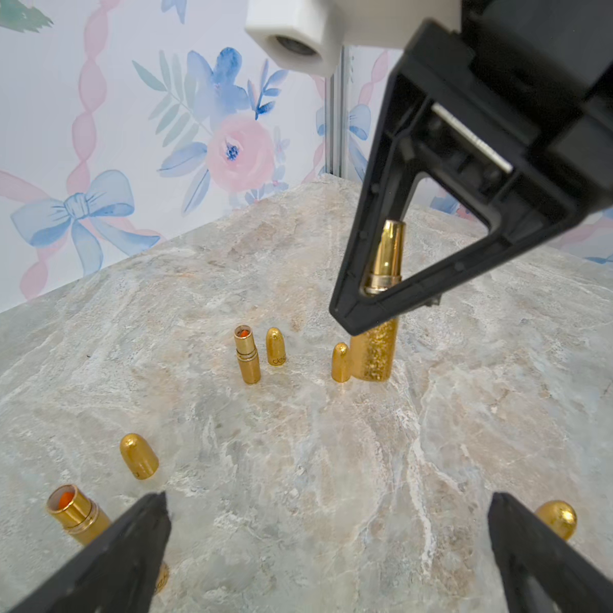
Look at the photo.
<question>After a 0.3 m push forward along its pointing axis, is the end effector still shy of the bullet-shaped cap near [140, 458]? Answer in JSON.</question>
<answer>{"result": false}</answer>
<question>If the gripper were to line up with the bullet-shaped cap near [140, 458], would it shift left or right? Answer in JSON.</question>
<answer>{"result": "left"}</answer>
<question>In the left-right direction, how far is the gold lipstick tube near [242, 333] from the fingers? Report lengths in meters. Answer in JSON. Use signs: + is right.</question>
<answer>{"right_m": -0.080}</answer>
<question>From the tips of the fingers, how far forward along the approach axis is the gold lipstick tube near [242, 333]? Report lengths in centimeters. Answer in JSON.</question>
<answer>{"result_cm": 21.0}</answer>
